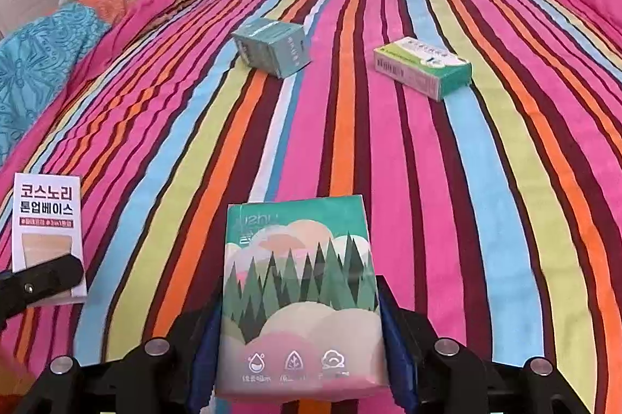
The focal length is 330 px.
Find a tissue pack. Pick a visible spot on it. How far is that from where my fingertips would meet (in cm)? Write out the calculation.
Where the fingertips would meet: pixel (304, 289), depth ~ 12.9 cm
Tissue pack: pixel (301, 320), depth ~ 9.5 cm
Forward = object depth - fingertip depth = 9.5 - 12.9 = -3.4 cm
Right of the fingertips ~ -0.1 cm
Down from the fingertips ~ 0.0 cm
Total distance = sqrt(forward**2 + right**2 + down**2) = sqrt((-3.4)**2 + (-0.1)**2 + 0.0**2) = 3.4 cm
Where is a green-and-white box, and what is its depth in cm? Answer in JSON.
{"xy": [433, 71], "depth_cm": 25.3}
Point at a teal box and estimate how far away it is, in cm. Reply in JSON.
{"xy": [270, 46], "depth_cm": 30.7}
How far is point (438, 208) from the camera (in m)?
0.198
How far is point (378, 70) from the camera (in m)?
0.309
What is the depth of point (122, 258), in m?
0.226
